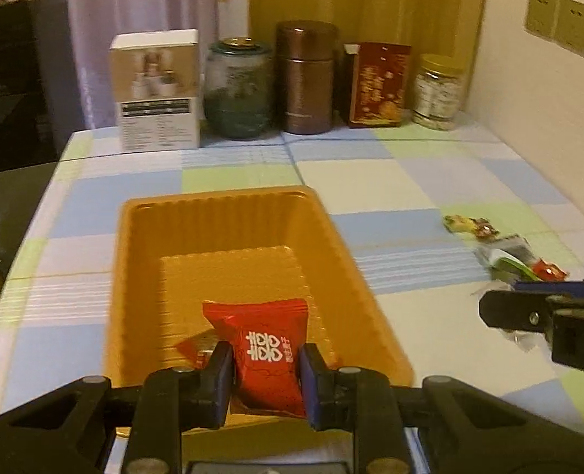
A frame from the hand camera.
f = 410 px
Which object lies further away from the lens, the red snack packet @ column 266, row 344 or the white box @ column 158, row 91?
It would be the white box.
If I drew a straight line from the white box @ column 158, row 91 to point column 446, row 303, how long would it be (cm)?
Best guess: 50.3 centimetres.
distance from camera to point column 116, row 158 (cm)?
Around 62.6 centimetres.
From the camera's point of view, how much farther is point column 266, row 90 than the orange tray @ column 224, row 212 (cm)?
Something like 22.1 centimetres.
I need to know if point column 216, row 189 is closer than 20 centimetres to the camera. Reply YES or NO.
NO
